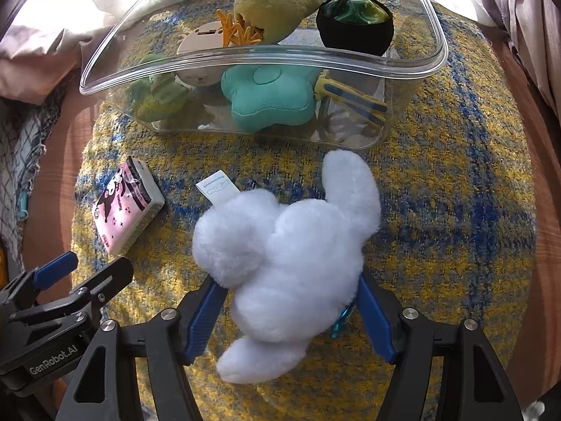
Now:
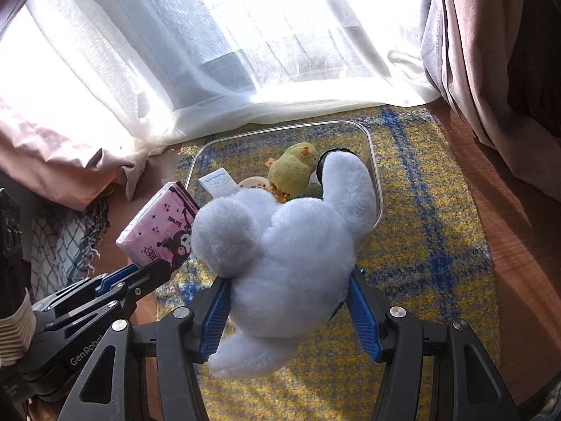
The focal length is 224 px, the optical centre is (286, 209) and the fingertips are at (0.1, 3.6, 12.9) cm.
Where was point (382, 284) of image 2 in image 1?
[397, 218]
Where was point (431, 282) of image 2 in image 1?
[469, 240]
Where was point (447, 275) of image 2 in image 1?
[489, 236]
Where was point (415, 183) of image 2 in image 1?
[462, 87]
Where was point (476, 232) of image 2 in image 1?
[528, 190]
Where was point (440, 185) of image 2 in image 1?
[493, 106]
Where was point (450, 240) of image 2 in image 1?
[501, 185]
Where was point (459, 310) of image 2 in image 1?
[491, 297]
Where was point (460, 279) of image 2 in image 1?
[503, 249]
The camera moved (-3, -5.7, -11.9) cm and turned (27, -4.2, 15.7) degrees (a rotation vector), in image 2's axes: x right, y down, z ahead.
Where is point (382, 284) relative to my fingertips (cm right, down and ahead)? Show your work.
Same point in image 1: (397, 218)
Lens distortion: too large to triangulate
Estimated depth ≈ 23.4 cm
Right of the camera ≈ 11.1 cm
Down from the camera ≈ 8.7 cm
From the fingertips = (right, down, depth) − fingertips = (11.1, 8.7, 23.4) − (0.1, 3.6, 12.9) = (11.0, 5.1, 10.5) cm
Is that point where the fingertips would close? no
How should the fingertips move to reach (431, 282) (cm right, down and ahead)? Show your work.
Same point in image 1: (469, 240)
Lens distortion: large, but it mostly cancels out here
Without the rotation = (469, 240) rotated by (-27, 4.2, -15.7) degrees = (546, 299)
Parallax in x = 546 − 431 = 115 px
Pixels from centre = 546 − 286 = 260 px
Depth = (focal length × move right − pixels from centre × move ahead) ÷ parallax = (224 × (-3) − 260 × (-11.9)) ÷ 115 = (-672 − (-3094)) ÷ 115 = 2422 ÷ 115 = 21.1 cm
Right of the camera ≈ 16.9 cm
Down from the camera ≈ 8.5 cm
From the fingertips = (right, down, depth) − fingertips = (16.9, 8.5, 21.1) − (0.1, 3.6, 12.9) = (16.8, 4.9, 8.2) cm
Is that point where the fingertips would close? no
